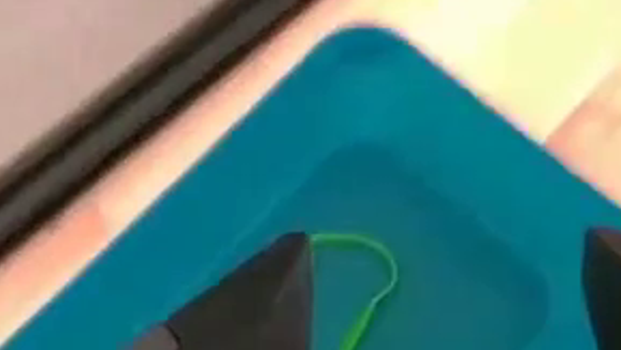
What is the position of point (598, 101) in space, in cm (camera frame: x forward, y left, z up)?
(28.2, -12.2, 3.1)

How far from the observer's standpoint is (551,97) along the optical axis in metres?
0.283

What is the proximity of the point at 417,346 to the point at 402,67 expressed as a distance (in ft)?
0.331

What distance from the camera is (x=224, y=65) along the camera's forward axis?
0.287 metres

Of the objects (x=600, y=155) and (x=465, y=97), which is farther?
(x=600, y=155)

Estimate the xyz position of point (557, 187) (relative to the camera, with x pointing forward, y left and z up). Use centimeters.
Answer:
(21.6, -7.9, -0.4)

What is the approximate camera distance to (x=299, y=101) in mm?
235

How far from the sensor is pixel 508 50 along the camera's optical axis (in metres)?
0.291

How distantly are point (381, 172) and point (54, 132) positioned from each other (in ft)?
0.404

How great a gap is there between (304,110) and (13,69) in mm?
1141

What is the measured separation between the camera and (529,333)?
0.252 meters

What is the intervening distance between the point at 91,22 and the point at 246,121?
1.149m

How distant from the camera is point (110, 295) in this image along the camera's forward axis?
22.5cm

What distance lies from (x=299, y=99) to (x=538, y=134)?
10.7 cm

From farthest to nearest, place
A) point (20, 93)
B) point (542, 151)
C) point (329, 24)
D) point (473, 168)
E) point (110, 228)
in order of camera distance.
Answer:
point (20, 93) > point (329, 24) > point (110, 228) > point (473, 168) > point (542, 151)

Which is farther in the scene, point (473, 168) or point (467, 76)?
point (467, 76)

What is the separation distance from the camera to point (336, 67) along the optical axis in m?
0.234

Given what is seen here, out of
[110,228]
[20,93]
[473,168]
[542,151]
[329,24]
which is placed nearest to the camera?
[542,151]

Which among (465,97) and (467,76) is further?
(467,76)

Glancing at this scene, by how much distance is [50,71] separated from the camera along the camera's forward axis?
1.245 meters

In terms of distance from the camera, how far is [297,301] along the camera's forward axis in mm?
94

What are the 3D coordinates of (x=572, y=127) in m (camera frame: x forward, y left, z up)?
(0.279, -0.109, 0.020)
